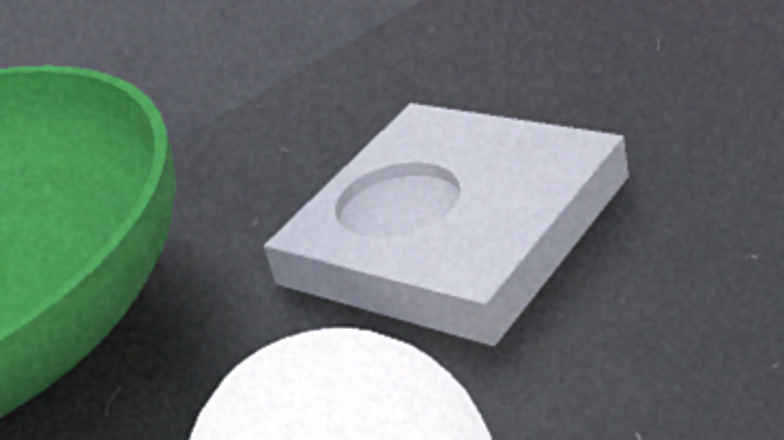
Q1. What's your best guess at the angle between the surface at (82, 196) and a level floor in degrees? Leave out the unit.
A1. 32

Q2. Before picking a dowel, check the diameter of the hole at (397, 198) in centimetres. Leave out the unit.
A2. 3.9

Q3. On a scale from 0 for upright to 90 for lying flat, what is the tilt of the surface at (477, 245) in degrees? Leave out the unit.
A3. 90

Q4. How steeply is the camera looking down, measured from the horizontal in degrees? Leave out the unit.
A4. 35

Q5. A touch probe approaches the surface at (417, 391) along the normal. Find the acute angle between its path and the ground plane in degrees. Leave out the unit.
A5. 51

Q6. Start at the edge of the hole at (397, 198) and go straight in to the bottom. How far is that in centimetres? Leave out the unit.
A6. 0.5

